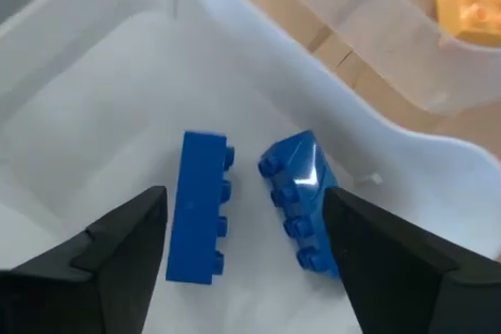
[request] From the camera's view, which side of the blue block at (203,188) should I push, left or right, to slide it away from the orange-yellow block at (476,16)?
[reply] Right.
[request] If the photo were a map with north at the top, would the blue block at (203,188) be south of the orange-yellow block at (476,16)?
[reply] Yes.
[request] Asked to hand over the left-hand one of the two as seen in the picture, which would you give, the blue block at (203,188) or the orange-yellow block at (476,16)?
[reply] The blue block.
